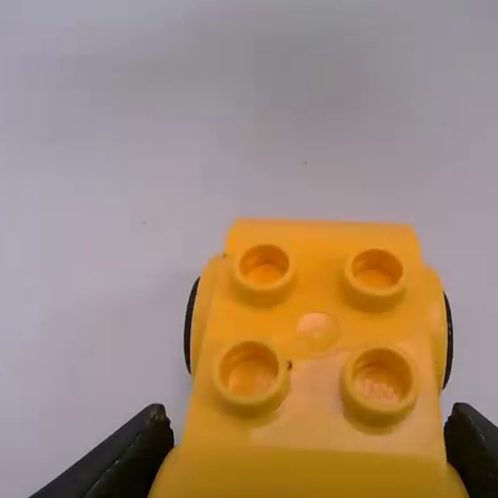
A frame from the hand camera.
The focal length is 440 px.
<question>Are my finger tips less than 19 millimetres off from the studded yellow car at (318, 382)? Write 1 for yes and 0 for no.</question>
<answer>0</answer>
